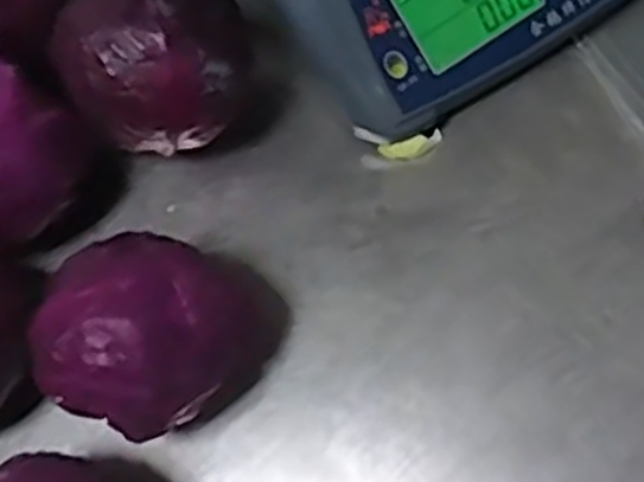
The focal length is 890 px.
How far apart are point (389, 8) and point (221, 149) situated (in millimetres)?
149

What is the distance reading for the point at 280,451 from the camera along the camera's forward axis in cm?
52.0

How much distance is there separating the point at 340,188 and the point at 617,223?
0.17 meters

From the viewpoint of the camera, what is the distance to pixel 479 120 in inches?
22.08

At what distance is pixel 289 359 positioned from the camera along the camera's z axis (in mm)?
532

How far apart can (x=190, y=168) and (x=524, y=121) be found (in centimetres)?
21.9

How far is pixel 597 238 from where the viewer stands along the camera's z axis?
1.728 ft

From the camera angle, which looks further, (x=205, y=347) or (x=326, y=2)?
(x=326, y=2)

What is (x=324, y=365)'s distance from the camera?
0.53m

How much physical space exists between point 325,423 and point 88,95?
22.9 cm

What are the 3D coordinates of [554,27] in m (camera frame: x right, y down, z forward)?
(0.150, -0.138, 0.553)

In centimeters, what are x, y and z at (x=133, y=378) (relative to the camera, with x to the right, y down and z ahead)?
(-8.8, 6.5, 45.8)

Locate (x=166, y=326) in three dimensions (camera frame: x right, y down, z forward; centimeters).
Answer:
(-7.3, 4.0, 45.5)

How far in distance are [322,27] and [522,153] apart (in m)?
0.15

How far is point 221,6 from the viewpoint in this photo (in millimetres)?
551

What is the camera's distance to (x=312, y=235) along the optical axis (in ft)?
1.84

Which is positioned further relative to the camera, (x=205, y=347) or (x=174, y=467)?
(x=174, y=467)

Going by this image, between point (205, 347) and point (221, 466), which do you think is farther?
point (221, 466)

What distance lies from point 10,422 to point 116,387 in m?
0.13

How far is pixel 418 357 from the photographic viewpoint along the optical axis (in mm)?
516

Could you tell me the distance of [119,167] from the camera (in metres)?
0.60
